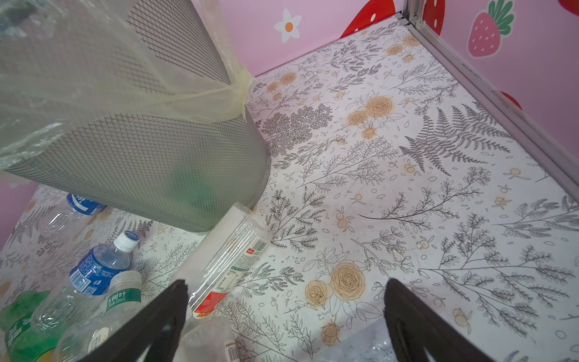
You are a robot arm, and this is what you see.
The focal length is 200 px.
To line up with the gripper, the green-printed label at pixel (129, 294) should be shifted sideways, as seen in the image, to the right.
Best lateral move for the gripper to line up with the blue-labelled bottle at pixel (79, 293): left.
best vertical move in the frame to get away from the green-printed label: up
